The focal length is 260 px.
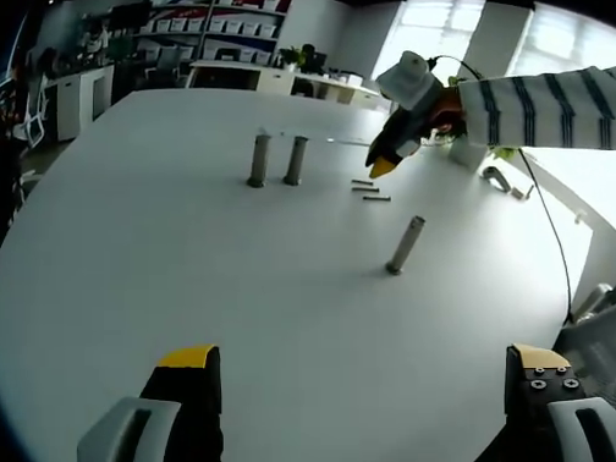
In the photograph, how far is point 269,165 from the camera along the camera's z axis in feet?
1.289

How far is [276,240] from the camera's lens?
25.8 centimetres

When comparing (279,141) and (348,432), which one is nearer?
(348,432)

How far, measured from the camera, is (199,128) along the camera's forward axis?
47.4 cm

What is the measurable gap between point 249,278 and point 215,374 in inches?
4.89

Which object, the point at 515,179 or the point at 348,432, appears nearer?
the point at 348,432

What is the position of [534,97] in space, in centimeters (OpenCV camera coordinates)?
(27.0, -17.5, 19.3)

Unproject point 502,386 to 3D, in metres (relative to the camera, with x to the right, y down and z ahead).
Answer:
(0.167, 0.144, 0.149)

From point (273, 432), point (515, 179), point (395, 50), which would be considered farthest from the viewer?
point (395, 50)

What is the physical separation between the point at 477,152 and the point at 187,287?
3.050 feet

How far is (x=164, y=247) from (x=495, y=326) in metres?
0.347

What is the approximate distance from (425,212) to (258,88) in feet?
9.047

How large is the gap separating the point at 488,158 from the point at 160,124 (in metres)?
1.087

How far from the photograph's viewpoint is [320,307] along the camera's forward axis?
20.3 cm

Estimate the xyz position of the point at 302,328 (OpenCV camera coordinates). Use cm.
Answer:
(-0.6, 7.2, 18.4)

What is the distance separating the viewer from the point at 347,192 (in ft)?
1.230

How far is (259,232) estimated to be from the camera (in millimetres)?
262

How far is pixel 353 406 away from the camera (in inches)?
5.47

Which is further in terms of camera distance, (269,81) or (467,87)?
(269,81)

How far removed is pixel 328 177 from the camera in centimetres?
40.0

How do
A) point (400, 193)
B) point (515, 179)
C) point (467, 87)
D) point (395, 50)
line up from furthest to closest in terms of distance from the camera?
1. point (395, 50)
2. point (515, 179)
3. point (400, 193)
4. point (467, 87)

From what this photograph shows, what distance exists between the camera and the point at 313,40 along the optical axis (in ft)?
14.006

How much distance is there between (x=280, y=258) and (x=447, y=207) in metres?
0.350
